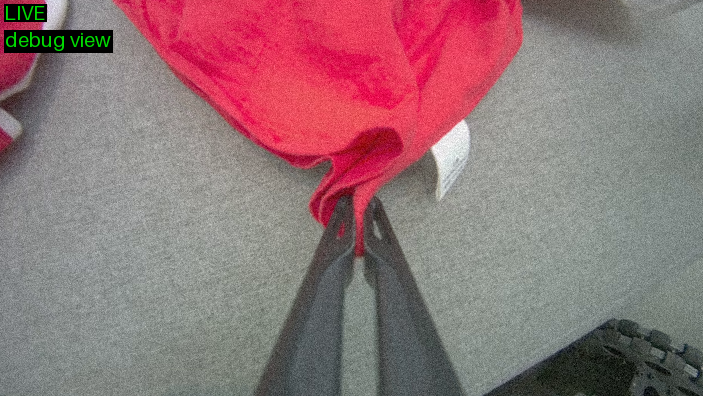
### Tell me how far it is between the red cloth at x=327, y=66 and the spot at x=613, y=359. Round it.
0.50 metres

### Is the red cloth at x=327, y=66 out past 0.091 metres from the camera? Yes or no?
Yes

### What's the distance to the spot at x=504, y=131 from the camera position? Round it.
0.16 metres

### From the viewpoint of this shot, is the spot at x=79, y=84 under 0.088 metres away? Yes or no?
No

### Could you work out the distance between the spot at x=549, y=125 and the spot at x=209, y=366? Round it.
0.22 metres

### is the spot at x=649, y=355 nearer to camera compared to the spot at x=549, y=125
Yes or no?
No

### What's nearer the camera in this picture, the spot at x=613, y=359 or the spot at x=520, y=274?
The spot at x=520, y=274

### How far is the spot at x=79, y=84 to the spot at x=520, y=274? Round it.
0.25 metres

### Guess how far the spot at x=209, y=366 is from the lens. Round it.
0.12 metres

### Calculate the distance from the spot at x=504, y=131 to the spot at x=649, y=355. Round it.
0.41 metres

